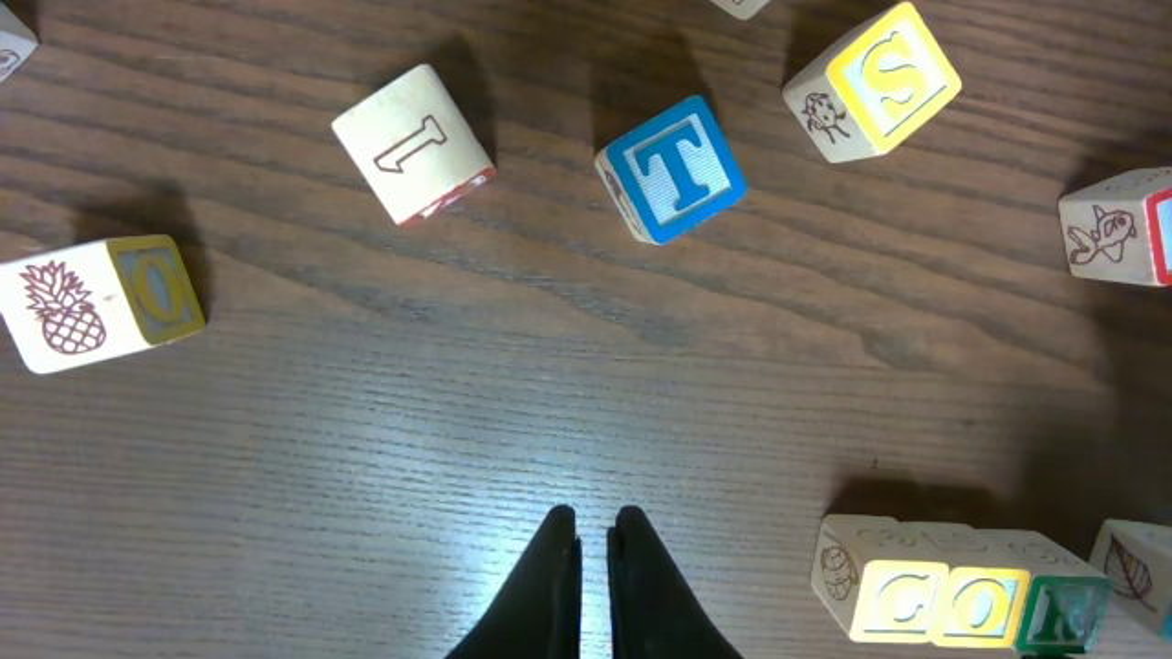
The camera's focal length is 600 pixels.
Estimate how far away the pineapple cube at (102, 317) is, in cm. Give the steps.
Real span ≈ 3.0 cm
Edge pixels: (84, 245), (112, 358)
Apparent span = sqrt((112 - 84)^2 + (358 - 245)^2) = 116 px
Depth = focal length * real span / apparent span = 600 * 3.0 / 116 = 15.5 cm
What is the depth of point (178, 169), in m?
0.17
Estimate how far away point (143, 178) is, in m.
0.17
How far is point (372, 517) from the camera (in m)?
0.20
